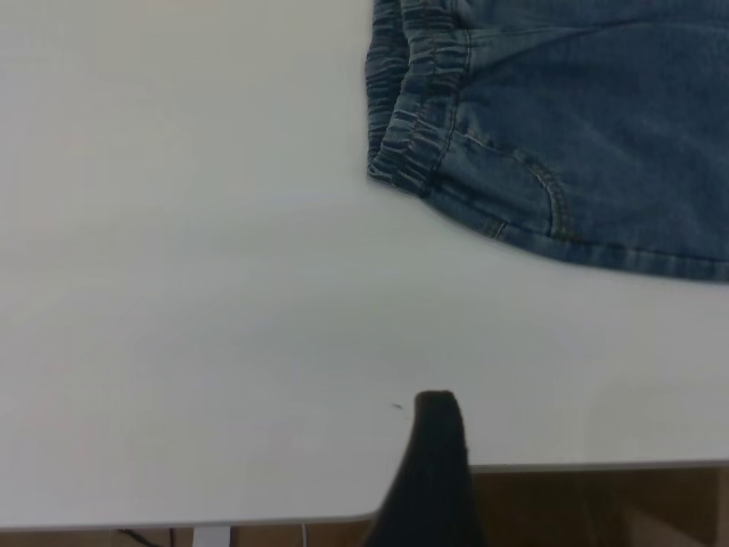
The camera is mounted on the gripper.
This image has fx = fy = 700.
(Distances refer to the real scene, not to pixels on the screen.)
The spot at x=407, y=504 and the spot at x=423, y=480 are 0.7 cm apart.
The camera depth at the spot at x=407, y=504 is 9.1 cm.
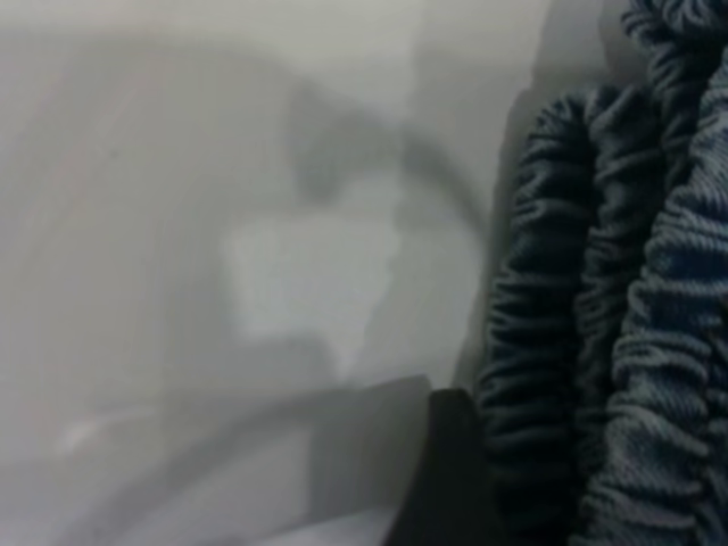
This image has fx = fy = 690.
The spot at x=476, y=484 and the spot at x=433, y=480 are 0.6 cm apart.
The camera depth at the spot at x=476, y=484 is 9.6 cm.
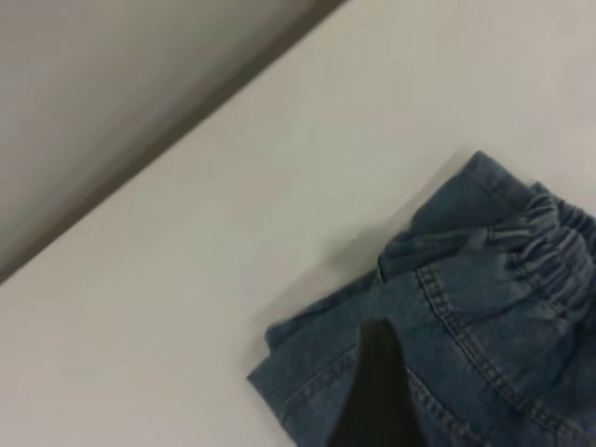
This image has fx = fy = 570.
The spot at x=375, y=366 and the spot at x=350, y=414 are 1.6 cm apart.
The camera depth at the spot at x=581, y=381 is 32.4 cm.
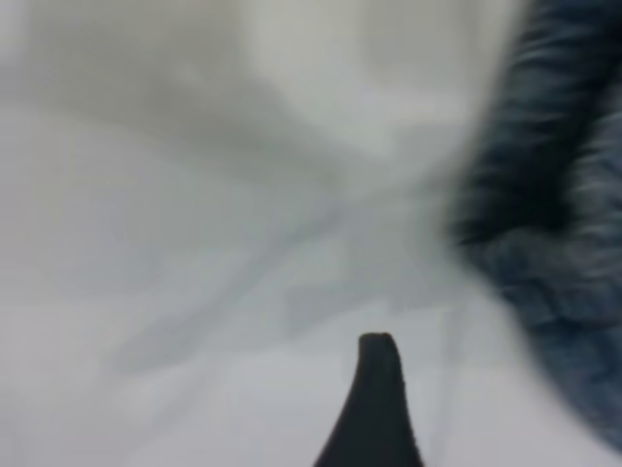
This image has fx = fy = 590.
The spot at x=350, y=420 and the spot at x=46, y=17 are 18.4 cm apart.
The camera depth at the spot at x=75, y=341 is 24.1 cm.
